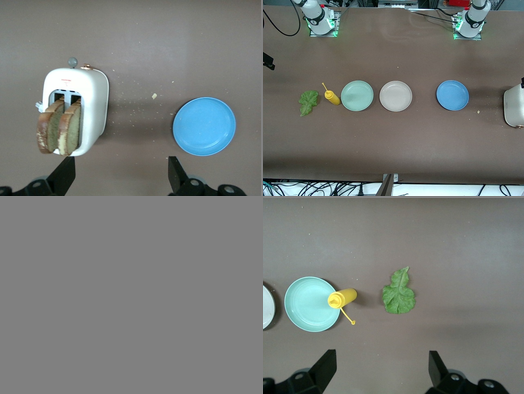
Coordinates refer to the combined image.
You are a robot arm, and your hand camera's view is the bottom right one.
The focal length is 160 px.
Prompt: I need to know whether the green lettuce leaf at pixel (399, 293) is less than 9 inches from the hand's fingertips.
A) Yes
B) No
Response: B

